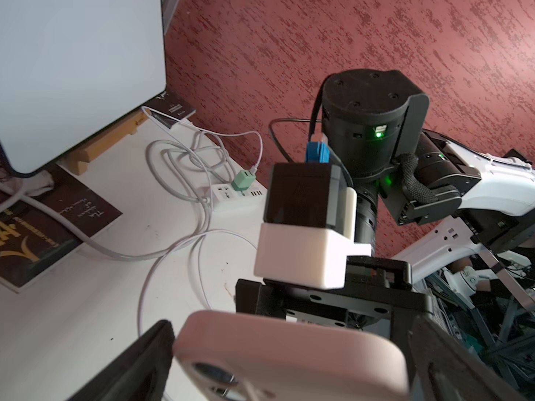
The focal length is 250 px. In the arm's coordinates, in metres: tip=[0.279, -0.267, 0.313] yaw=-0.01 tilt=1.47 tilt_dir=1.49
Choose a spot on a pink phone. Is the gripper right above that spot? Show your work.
Pink phone: pixel (286, 356)
Spot straight below the gripper: below the picture
Offset right in the picture ≈ -0.013 m
Offset up in the picture ≈ -0.017 m (measured parallel to the ground, though from here the point appears above the landing spot)
Picture right, in the arm's axes = (cos(yaw), sin(yaw)) = (cos(-0.01), sin(-0.01)) = (1.000, -0.010)
Picture up, in the arm's axes = (-sin(yaw), cos(yaw)) = (0.010, 1.000)
Move = offset right × picture right + offset up × picture up = -0.013 × (1.000, -0.010) + (-0.017) × (0.010, 1.000) = (-0.013, -0.017) m
Goal = tip + move = (0.279, -0.267) + (-0.013, -0.017) = (0.266, -0.284) m
Length of the move = √((-0.013)² + (-0.017)²) = 0.021 m
Lined up (within 0.02 m)? 0.021 ≥ 0.02, so no
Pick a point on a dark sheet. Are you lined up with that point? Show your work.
Dark sheet: pixel (33, 234)
Spot straight below the gripper: below the picture
Offset right in the picture ≈ -0.183 m
Offset up in the picture ≈ 0.169 m
Picture right, in the arm's axes = (cos(yaw), sin(yaw)) = (cos(-0.01), sin(-0.01)) = (1.000, -0.010)
Picture up, in the arm's axes = (-sin(yaw), cos(yaw)) = (0.010, 1.000)
Move = offset right × picture right + offset up × picture up = -0.183 × (1.000, -0.010) + 0.169 × (0.010, 1.000) = (-0.181, 0.171) m
Goal = tip + move = (0.279, -0.267) + (-0.181, 0.171) = (0.098, -0.096) m
Length of the move = √((-0.181)² + 0.171²) = 0.249 m
Lined up (within 0.02 m)? 0.249 ≥ 0.02, so no
